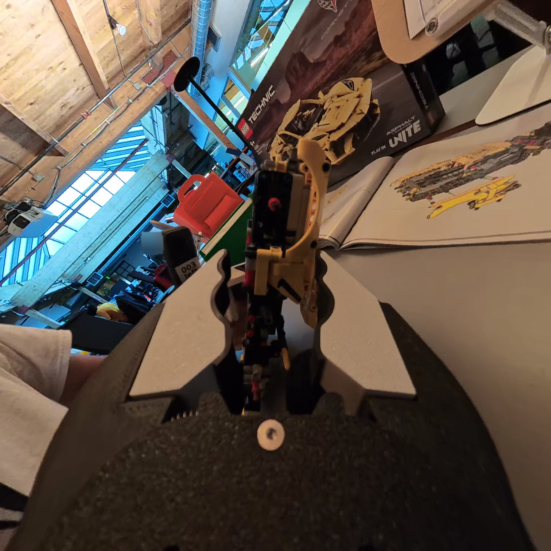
- Depth reading at pixel column 200, row 60?
- 4422 mm
- From where this photo was taken, how far away is pixel column 533, row 413?
- 120 mm
- If I'm looking through this camera, how far away is pixel column 447, row 370?
- 67 mm
